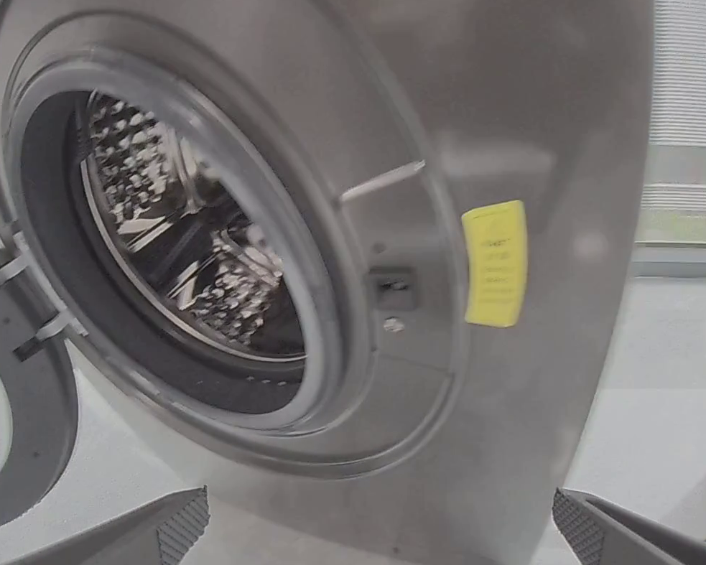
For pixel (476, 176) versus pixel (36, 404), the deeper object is pixel (36, 404).
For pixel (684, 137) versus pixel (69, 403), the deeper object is pixel (684, 137).
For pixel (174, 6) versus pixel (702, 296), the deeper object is pixel (702, 296).
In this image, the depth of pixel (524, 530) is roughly 26 centimeters.
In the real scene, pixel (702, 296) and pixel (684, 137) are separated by 38 centimeters, point to point.
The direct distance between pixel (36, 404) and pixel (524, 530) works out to 52 centimeters.
